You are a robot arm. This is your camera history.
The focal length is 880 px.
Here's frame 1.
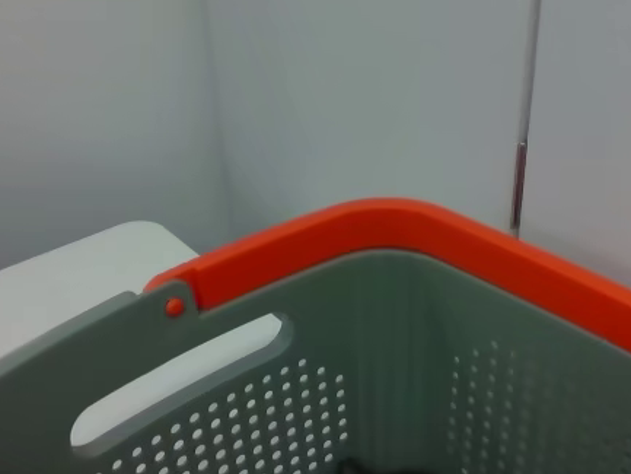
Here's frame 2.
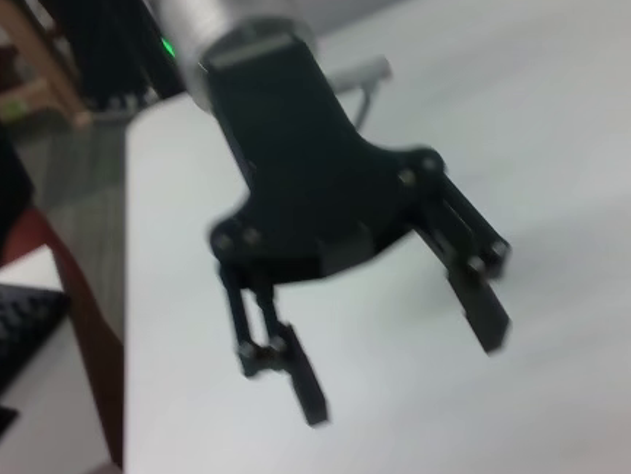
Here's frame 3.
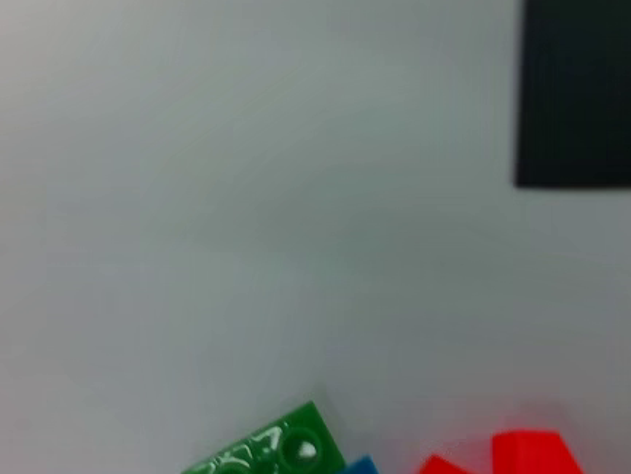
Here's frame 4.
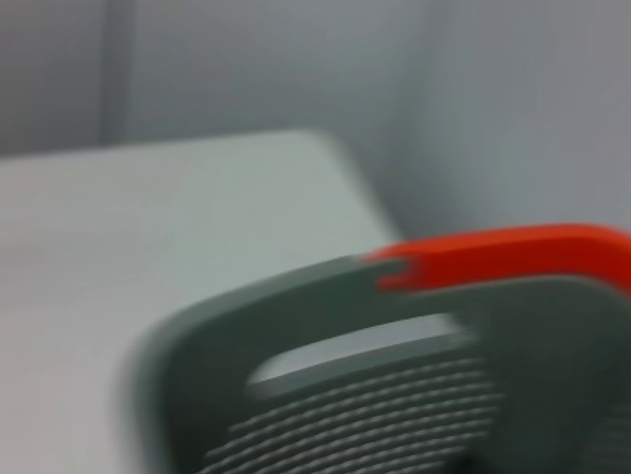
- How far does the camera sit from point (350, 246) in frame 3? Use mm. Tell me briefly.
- Point (350, 246) in frame 3 sits 208 mm from the camera.
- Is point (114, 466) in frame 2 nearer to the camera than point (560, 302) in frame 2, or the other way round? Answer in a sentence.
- Point (560, 302) in frame 2 and point (114, 466) in frame 2 differ in depth, and the closer of them is point (560, 302) in frame 2.
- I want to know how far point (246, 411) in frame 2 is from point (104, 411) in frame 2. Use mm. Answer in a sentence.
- The vector from point (246, 411) in frame 2 to point (104, 411) in frame 2 has a length of 379 mm.
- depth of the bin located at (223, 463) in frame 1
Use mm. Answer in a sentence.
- The bin located at (223, 463) in frame 1 sits 434 mm from the camera.
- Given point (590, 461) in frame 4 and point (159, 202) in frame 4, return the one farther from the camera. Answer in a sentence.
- Between point (590, 461) in frame 4 and point (159, 202) in frame 4, the more distant from the lens is point (159, 202) in frame 4.
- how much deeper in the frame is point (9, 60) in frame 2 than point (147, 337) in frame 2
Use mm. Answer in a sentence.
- The distance from the camera to point (9, 60) in frame 2 exceeds that to point (147, 337) in frame 2 by 2013 mm.
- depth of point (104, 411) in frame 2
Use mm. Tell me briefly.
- Point (104, 411) in frame 2 is at a depth of 816 mm.
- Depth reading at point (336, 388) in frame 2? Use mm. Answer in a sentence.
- Measured from the camera, point (336, 388) in frame 2 is 466 mm away.
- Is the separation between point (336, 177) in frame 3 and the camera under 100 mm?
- nope
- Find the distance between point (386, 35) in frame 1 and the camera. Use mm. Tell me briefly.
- Point (386, 35) in frame 1 is at a depth of 513 mm.
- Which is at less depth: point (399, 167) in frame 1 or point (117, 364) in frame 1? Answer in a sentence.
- For point (399, 167) in frame 1 versus point (117, 364) in frame 1, closer to the camera is point (117, 364) in frame 1.
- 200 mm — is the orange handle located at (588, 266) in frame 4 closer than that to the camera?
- nope
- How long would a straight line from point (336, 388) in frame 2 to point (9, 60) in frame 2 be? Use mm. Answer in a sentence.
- From point (336, 388) in frame 2 to point (9, 60) in frame 2 it is 2346 mm.
